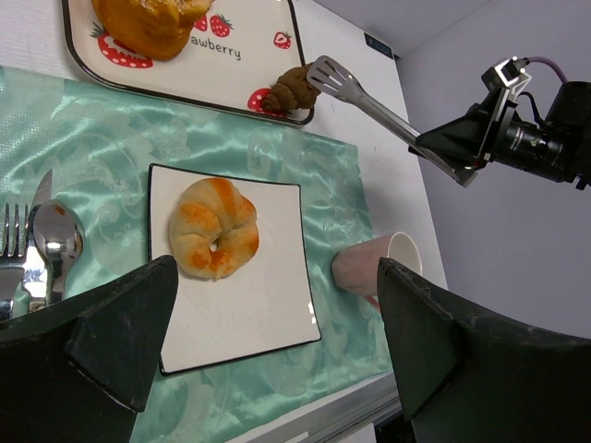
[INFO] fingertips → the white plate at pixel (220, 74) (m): 0.420
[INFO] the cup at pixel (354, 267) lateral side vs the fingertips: right
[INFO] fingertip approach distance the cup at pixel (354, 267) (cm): 19.7
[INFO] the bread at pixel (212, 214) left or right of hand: left
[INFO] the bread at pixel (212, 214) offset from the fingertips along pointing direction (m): 0.164
